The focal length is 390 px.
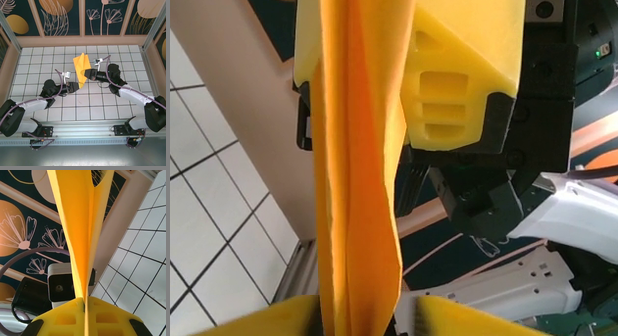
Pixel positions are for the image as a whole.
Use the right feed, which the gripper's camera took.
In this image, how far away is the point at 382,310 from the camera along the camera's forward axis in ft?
0.23

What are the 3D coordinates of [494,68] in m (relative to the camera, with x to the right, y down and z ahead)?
(0.020, -0.020, 0.079)

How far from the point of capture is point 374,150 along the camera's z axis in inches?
2.11

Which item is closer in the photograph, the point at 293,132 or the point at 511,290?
the point at 511,290

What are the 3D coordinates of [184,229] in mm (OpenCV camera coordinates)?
(-222, 64, 392)

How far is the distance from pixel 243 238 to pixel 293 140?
24.4 centimetres

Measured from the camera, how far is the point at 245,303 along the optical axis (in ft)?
1.42

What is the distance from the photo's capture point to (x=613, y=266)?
0.40 metres

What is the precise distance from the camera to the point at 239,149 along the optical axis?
60.4 centimetres

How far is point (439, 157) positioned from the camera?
0.442 feet

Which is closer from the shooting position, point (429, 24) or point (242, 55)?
point (429, 24)

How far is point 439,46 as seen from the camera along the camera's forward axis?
74 millimetres

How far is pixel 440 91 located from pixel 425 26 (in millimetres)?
21

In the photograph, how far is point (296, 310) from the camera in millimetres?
79

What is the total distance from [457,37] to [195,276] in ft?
1.29

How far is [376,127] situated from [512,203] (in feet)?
0.72

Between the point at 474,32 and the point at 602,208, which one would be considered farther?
the point at 602,208

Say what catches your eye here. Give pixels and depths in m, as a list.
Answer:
- paper [356, 180]: 0.055 m
